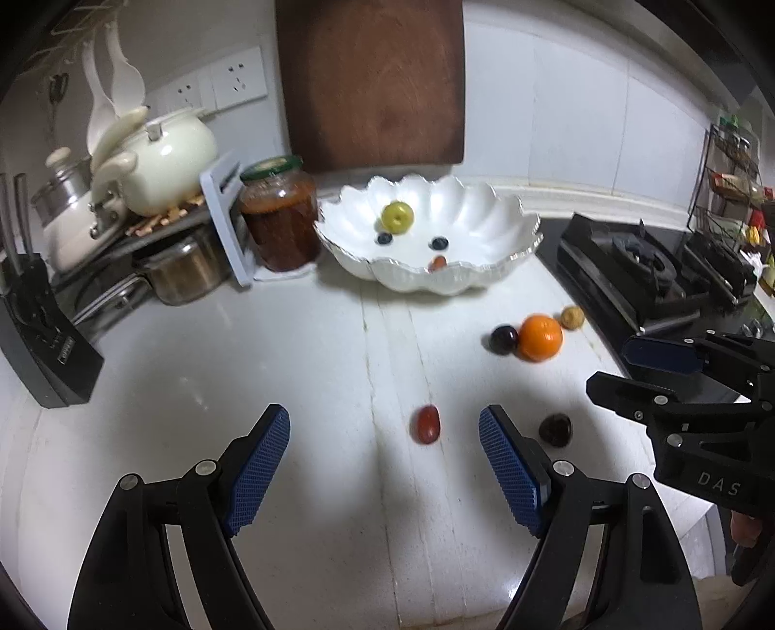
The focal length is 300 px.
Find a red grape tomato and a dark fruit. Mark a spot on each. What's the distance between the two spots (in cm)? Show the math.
Red grape tomato: at (426, 424), depth ≈ 21.1 cm
Dark fruit: at (555, 429), depth ≈ 18.9 cm
Difference across the image ≈ 9.9 cm
Depth difference = 21.1 − 18.9 = 2.2 cm
Total distance = √(difference across the image² + depth difference²) = √(9.9² + 2.2²) = 10.1 cm
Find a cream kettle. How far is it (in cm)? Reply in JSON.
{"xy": [164, 155], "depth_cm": 24.0}
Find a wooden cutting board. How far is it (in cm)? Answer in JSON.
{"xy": [373, 82], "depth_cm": 31.4}
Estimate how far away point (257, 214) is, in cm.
31.5
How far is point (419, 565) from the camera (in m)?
0.150
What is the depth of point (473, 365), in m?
0.262
